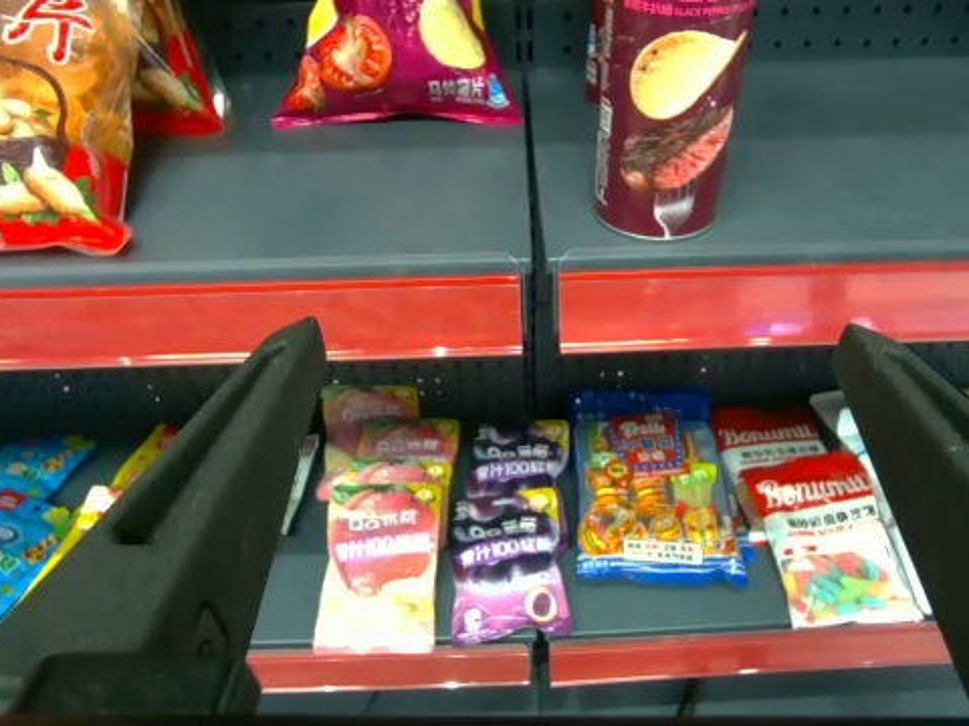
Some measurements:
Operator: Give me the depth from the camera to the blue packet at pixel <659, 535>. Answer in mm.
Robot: Maybe 644 millimeters.
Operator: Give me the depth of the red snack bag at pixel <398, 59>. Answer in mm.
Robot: Maybe 422 millimeters.
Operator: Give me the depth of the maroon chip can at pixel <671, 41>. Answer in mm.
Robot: Maybe 280 millimeters.
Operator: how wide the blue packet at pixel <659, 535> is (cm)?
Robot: About 15.2 centimeters, judging by the image.
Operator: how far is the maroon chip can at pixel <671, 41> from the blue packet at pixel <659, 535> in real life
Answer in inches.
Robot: About 18.6 inches, straight-line.
